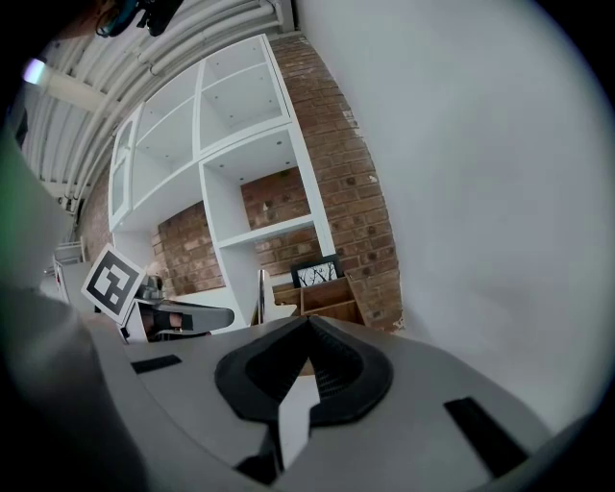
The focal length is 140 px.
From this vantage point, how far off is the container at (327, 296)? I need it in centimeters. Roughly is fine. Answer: about 28 centimeters
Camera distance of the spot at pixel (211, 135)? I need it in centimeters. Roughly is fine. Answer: about 38 centimeters
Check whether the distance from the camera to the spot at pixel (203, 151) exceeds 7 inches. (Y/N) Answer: Y
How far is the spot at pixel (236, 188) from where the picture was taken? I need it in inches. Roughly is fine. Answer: about 20 inches
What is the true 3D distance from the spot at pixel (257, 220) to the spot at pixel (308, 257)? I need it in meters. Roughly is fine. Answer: about 0.29 meters
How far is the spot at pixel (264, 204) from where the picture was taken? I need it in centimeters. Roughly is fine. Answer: about 64 centimeters
